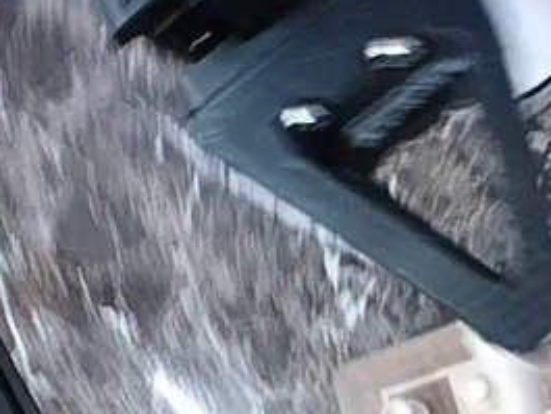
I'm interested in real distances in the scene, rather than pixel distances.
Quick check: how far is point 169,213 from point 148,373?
About 10.0 cm

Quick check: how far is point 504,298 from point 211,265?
About 30.0 cm

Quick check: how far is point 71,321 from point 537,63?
About 32.0 cm

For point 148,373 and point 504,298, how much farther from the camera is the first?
About 28.2 cm

